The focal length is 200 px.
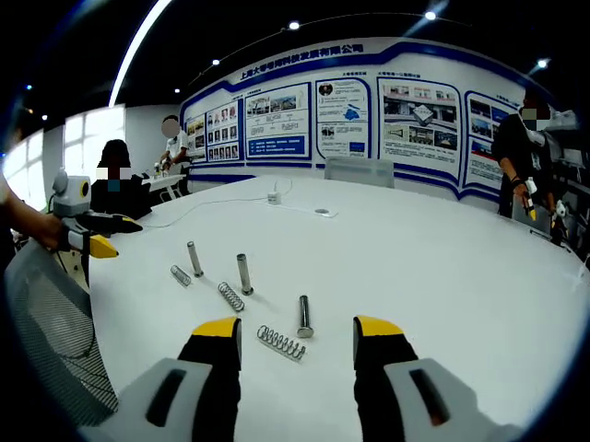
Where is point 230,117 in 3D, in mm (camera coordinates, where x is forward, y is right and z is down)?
(2791, -1171, -1902)

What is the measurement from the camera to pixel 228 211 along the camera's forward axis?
58.2cm

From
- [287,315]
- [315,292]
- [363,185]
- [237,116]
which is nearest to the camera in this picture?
[287,315]

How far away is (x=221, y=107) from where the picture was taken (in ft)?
9.215

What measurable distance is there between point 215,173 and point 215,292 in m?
3.801

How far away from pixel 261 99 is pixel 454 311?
10.093 ft

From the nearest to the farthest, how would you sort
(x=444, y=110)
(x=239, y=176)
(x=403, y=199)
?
(x=403, y=199), (x=444, y=110), (x=239, y=176)

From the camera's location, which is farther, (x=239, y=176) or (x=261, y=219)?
(x=239, y=176)

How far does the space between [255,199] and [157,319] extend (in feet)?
1.869

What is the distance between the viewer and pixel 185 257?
0.327 meters

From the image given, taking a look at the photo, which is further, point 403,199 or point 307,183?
point 307,183

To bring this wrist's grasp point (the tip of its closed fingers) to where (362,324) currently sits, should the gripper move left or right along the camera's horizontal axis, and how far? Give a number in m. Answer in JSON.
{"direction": "right", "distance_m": 0.027}

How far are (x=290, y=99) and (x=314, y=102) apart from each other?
14.26 inches

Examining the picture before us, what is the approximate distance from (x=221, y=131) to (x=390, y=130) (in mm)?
2787

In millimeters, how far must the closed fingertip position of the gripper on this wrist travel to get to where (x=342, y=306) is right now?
118

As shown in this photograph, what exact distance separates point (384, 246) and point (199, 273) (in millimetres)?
346

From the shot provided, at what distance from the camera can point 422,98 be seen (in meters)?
1.381

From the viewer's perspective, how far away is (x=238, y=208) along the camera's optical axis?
0.605 metres

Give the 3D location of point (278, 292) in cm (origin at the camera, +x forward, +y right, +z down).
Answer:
(25.2, -2.6, 8.7)

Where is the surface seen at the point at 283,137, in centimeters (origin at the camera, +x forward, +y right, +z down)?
(245.3, -20.5, -124.3)

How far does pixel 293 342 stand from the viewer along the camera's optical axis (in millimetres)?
177

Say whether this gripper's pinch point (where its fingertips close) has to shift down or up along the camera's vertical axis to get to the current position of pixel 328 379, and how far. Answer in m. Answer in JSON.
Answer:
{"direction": "down", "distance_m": 0.075}

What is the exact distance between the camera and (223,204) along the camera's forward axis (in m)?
0.658

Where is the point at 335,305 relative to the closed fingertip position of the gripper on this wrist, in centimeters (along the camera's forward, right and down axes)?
(10.2, 4.2, 3.5)

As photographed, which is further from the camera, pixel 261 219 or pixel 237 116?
pixel 237 116

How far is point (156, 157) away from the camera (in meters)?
3.431

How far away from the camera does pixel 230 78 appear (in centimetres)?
248.4
